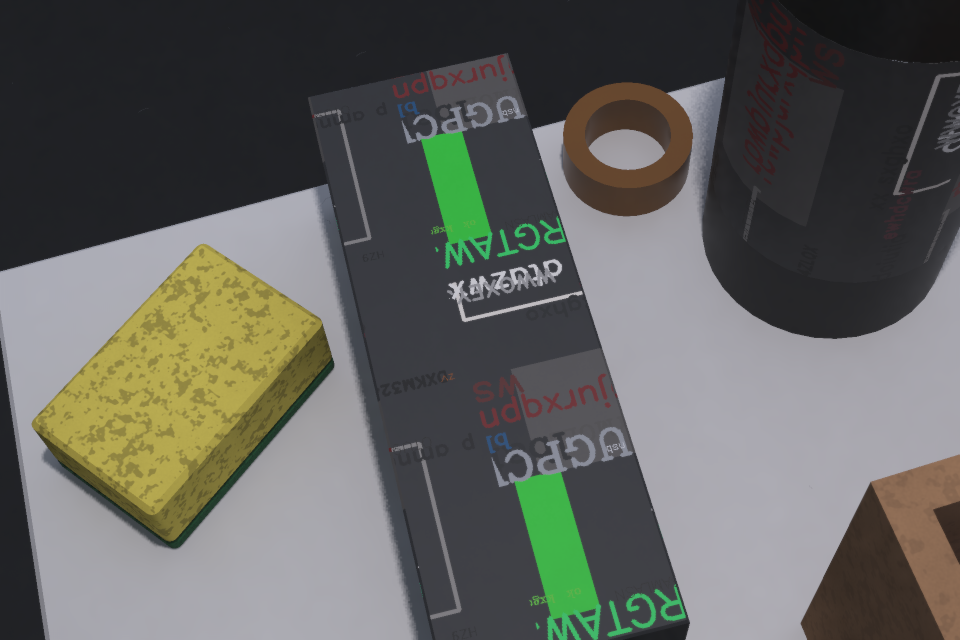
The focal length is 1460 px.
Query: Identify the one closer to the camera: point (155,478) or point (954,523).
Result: point (954,523)
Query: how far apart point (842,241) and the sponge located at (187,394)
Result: around 21.8cm
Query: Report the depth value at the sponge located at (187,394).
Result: around 48.1cm
